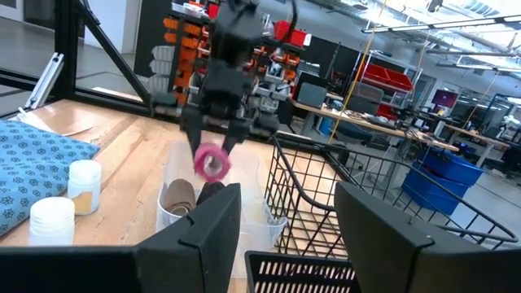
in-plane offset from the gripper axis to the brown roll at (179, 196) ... left by 11.6 cm; down by 12.1 cm
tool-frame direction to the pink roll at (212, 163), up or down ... down
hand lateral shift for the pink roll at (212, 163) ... left by 7.7 cm
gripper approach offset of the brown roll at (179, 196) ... 19.7 cm
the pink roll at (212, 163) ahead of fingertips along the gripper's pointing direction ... 22.9 cm
